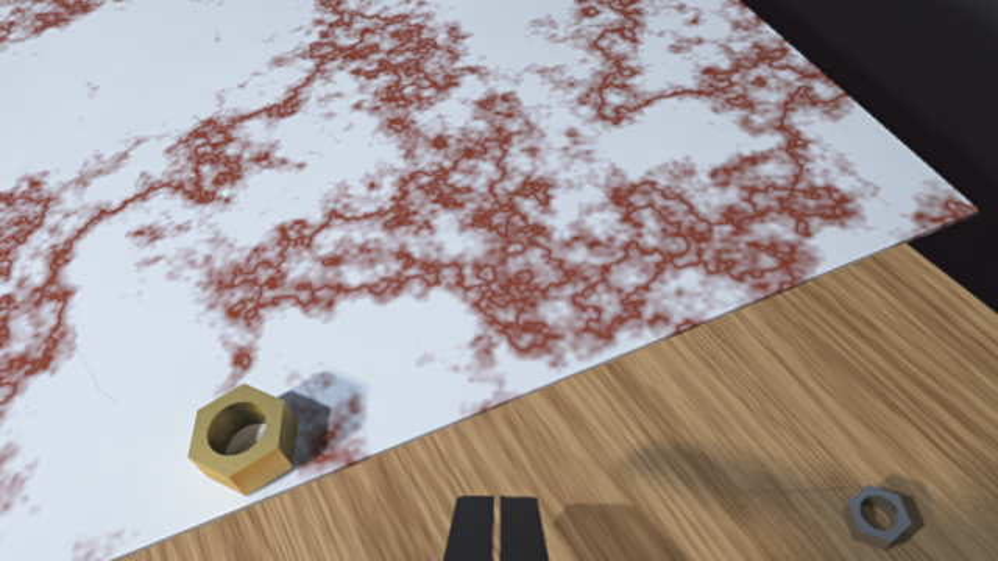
Quick one: in the hand's frame, is the nut located at (886, 505) up or down from the tool line, and how far, in metres? down: 0.006 metres
What's the hand-relative offset to point (682, 42), in metres? right: 0.058 metres, then up: 0.079 metres, then forward: 0.137 metres
Find the left/right offset of the nut located at (886, 505) relative to the tips of the gripper. [metres] right: 0.074 metres
Point (481, 393): lateral and vertical shift needed to align the TCP, in metres? left: 0.004 metres, then up: 0.003 metres
How far apart are the fingertips and the nut located at (228, 424), in metres? 0.069 metres
Robot, how far forward along the gripper's pointing direction is the nut located at (886, 505) from your fingertips, in metres? 0.009 metres
left or right for point (969, 480) right
